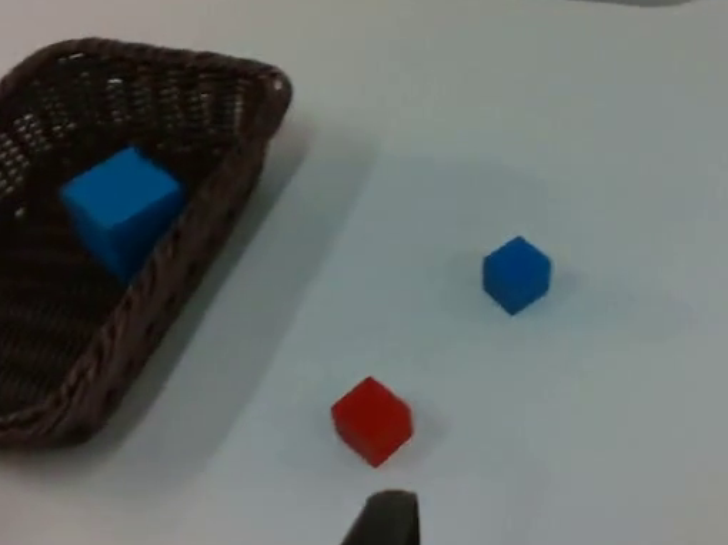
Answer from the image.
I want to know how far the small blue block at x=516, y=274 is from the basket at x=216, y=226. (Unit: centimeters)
18.1 cm

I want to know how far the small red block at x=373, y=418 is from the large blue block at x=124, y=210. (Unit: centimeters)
19.0 cm

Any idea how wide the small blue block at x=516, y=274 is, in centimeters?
4.2 cm

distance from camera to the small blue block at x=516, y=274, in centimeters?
49.4 cm

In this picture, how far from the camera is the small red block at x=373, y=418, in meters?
0.436 m

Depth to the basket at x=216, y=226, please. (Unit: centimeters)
51.9 cm

